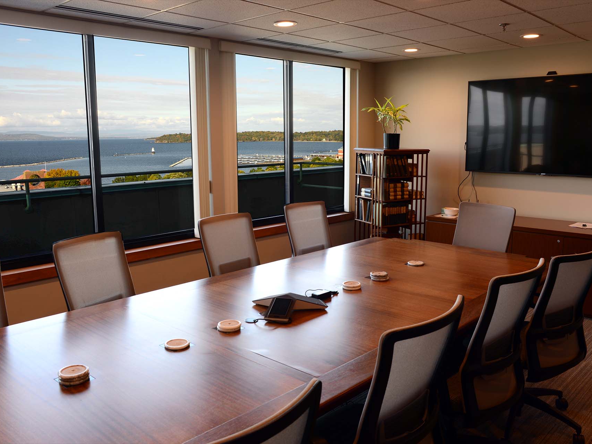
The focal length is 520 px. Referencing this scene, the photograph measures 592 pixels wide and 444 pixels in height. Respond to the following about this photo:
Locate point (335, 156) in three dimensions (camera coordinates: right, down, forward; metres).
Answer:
(0.52, -0.87, 6.91)

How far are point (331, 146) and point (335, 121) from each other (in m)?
0.33

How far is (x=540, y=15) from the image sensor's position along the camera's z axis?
4.09 m

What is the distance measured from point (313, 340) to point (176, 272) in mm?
3164

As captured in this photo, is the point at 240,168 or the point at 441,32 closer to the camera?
the point at 441,32

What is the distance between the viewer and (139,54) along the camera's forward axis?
4.95 m

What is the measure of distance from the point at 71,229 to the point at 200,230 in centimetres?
193

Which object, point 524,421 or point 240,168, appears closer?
point 524,421

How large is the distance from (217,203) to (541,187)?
3.51 metres

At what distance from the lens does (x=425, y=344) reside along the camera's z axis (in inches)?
66.3

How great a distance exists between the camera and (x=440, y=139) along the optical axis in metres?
6.46

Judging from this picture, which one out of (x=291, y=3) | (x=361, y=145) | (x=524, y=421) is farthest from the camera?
(x=361, y=145)

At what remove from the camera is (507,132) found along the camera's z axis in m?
5.77

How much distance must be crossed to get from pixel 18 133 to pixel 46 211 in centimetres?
76

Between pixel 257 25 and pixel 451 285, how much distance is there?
113 inches

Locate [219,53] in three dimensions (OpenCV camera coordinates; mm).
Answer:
(-779, -1707, 5255)

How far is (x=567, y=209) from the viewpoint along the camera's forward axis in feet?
18.0

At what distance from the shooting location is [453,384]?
363 cm

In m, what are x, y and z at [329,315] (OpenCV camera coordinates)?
(0.16, 0.45, 2.52)

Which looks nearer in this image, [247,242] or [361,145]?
[247,242]

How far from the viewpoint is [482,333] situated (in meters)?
2.21

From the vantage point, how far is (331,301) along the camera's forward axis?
108 inches

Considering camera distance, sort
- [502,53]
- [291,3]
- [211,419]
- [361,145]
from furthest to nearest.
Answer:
1. [361,145]
2. [502,53]
3. [291,3]
4. [211,419]
